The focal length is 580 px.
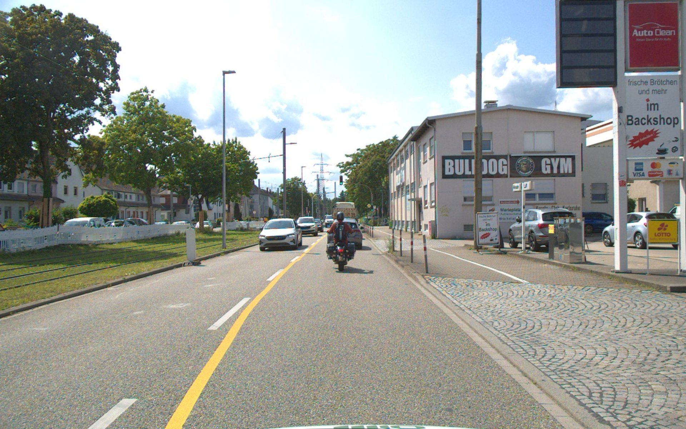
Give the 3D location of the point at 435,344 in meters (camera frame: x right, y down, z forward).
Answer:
(1.05, 1.53, 6.94)

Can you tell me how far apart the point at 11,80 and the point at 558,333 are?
2650 centimetres

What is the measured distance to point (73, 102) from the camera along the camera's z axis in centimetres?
2828

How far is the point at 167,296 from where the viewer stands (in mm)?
11052

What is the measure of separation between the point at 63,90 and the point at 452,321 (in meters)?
25.4

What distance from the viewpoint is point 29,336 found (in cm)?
744

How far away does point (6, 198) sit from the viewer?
183ft

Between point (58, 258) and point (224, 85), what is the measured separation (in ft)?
37.1

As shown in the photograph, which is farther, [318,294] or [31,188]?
[31,188]

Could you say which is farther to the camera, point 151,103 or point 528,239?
point 151,103

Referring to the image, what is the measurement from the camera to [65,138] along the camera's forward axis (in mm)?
30579

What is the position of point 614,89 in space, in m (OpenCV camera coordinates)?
(6.20, -2.69, 13.44)

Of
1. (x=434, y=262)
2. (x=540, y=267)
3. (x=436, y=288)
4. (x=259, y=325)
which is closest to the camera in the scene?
(x=259, y=325)

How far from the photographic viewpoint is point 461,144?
123 ft

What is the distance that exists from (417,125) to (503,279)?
35203 millimetres

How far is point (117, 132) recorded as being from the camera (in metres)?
45.5

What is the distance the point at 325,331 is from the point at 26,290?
8.34 m

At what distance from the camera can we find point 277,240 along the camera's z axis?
27.6 meters

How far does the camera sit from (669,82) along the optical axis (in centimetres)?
1336

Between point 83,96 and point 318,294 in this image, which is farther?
point 83,96

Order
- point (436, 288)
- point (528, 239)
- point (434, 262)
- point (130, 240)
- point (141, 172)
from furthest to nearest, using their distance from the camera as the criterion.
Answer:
1. point (141, 172)
2. point (130, 240)
3. point (528, 239)
4. point (434, 262)
5. point (436, 288)

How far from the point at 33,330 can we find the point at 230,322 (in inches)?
106

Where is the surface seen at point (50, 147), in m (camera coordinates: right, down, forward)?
(-15.24, -3.07, 29.48)
